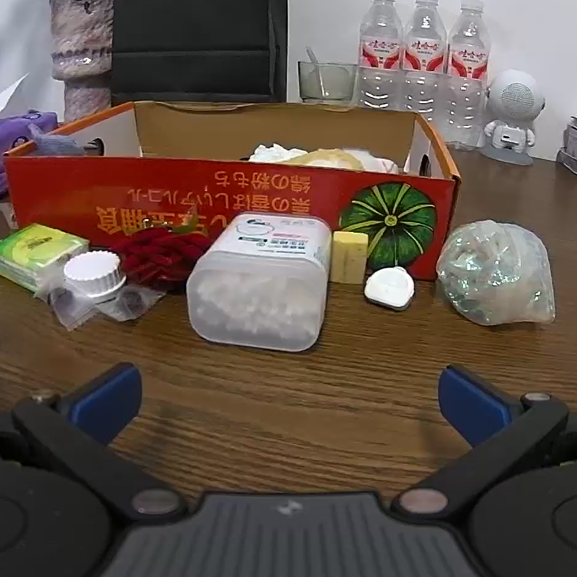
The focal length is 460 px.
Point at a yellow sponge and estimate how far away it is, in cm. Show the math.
Position in the image: (349, 247)
Opposite edges: (346, 283), (350, 231)
Apparent size = √((350 − 346)² + (283 − 231)²) = 52 px
Real size ≈ 3.3 cm
Depth = focal length × real size / apparent size = 460 × 3.3 / 52 = 29.2 cm
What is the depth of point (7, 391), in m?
0.19
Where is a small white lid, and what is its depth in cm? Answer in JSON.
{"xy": [93, 275], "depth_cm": 25.5}
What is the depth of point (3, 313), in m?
0.24
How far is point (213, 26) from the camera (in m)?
0.57
